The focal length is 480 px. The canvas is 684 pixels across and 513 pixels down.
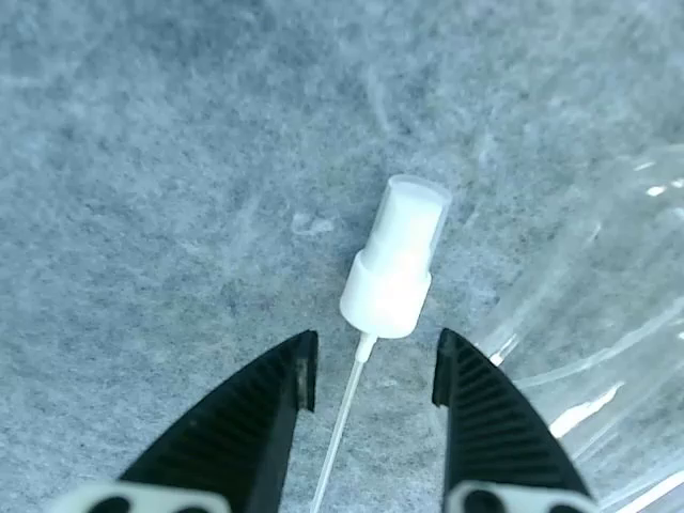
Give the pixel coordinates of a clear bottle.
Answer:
(609, 310)

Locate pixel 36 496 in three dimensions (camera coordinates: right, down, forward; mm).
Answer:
(-133, 100, 200)

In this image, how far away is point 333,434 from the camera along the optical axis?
176 millimetres

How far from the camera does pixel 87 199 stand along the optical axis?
0.136m

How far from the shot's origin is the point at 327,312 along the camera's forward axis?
5.94 inches

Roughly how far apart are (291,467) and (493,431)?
0.117 meters

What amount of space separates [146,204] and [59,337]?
0.061 meters

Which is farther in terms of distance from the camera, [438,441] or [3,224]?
[438,441]

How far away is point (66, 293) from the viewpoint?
15.1cm

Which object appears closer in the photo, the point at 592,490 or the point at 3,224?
the point at 3,224

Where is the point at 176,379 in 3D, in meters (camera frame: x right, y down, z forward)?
(-0.061, 0.042, 0.166)

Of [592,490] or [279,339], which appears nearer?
[279,339]

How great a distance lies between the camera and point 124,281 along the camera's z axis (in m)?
0.148

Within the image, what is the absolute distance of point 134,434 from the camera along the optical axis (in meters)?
0.180

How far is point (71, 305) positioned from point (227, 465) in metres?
0.100

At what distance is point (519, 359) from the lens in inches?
6.14

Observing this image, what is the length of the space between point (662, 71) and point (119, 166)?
13.9 cm

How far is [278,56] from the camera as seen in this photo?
0.380ft
